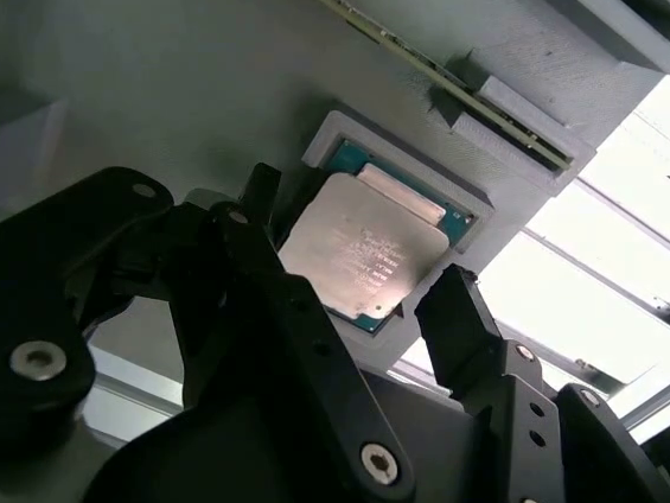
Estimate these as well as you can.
**What's the distance to point (566, 5) from the camera position in millimetres? Return JSON.**
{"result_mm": 112}

**Checking: how far is point (367, 234) from my camera right now in millimetres? Return JSON.**
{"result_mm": 142}

**Which sits closer to the camera, point (566, 214) or point (297, 295), in this frame? Return JSON.**
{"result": "point (297, 295)"}

**Guess how far point (480, 304) is from the lens. Use millimetres. Return JSON.**
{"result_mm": 131}

**How far away from the viewer does point (586, 29) sit in millimetres? Return JSON.**
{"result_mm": 119}

**Please tell me the depth of point (665, 109) as seen from the camera. Use millimetres. Return JSON.**
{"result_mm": 142}

**Tell me how far it is between point (586, 29) and point (367, 234). Use millimetres. Return JSON.**
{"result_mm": 78}

